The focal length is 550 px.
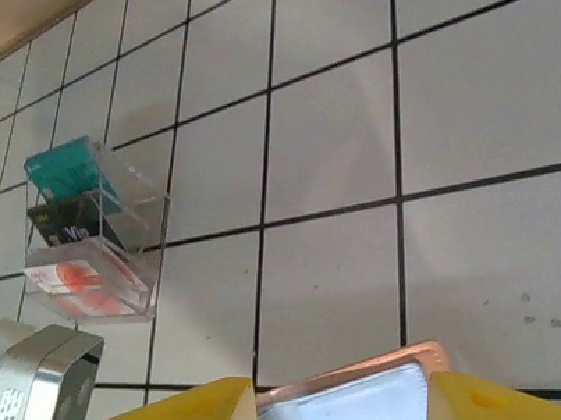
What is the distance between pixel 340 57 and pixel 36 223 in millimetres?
268

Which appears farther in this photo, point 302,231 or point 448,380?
point 302,231

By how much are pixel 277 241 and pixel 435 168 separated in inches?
4.36

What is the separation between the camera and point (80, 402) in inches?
8.92

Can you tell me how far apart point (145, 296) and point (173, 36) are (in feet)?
0.756

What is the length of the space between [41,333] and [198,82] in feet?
0.893

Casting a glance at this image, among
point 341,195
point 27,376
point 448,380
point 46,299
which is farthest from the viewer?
point 46,299

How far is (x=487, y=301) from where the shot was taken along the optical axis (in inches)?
9.87

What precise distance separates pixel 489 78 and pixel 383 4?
0.097 meters

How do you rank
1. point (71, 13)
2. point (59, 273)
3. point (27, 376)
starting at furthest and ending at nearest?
point (71, 13), point (59, 273), point (27, 376)

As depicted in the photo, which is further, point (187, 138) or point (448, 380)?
point (187, 138)

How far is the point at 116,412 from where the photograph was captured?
40.5cm

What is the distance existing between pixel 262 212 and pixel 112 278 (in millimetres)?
117

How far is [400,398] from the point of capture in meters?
0.217

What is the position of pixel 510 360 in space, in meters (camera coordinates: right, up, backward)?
(0.102, -0.067, -0.237)

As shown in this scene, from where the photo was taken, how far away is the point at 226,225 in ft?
1.250

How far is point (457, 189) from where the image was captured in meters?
0.275

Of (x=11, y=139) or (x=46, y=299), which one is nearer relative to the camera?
(x=46, y=299)

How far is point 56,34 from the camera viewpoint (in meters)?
0.654

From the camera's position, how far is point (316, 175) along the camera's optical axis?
34.0 centimetres

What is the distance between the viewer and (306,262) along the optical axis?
1.073 ft

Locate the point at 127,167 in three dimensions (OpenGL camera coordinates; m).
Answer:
(-0.110, 0.031, -0.407)

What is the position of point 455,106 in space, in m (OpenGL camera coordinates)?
(0.094, 0.056, -0.288)
